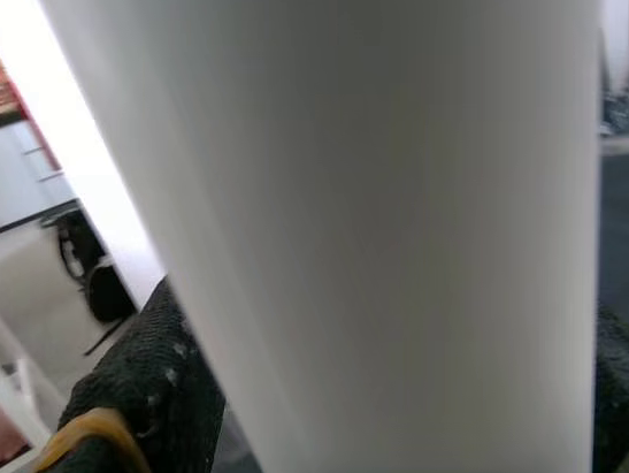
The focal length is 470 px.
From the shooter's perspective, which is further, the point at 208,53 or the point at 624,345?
the point at 624,345

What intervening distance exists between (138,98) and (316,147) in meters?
0.018

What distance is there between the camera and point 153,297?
73mm

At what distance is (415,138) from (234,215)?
0.020 metres

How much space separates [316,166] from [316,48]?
11 mm

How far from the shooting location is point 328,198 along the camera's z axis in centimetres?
4.7

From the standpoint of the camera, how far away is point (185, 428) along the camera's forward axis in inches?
2.48

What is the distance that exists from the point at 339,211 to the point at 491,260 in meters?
0.018

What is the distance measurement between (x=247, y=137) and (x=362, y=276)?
0.019 meters

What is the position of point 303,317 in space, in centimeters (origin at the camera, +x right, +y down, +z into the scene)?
(-0.1, 0.9, 5.3)

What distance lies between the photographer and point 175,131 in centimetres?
4.5

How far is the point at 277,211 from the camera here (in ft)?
0.156

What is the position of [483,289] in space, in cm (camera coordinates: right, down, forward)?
(1.9, 0.6, 5.2)

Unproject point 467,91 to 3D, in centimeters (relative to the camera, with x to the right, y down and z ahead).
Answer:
(1.4, -1.4, 4.3)

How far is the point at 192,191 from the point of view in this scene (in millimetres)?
48

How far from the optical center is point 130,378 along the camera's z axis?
6.0cm

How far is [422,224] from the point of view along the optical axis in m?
0.048

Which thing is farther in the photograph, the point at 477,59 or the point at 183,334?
the point at 183,334

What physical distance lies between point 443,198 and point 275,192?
17mm

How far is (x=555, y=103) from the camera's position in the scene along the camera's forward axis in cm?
4.8
